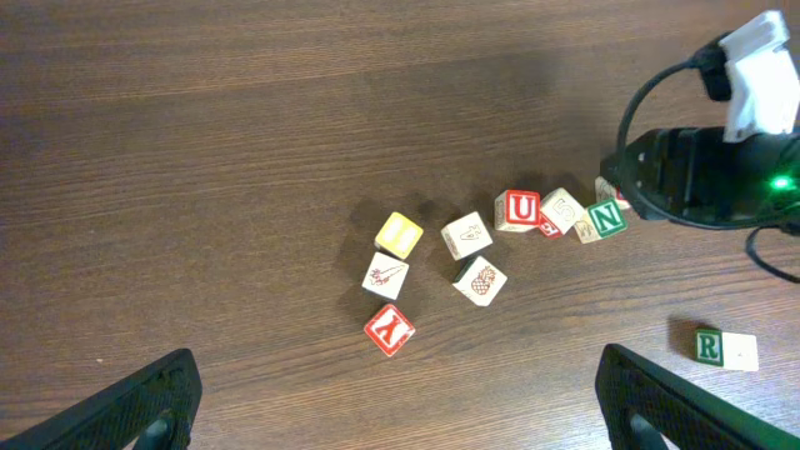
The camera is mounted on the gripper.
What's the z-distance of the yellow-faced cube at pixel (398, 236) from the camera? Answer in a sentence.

It's 33.7 cm away.

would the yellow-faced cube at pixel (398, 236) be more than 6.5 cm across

No

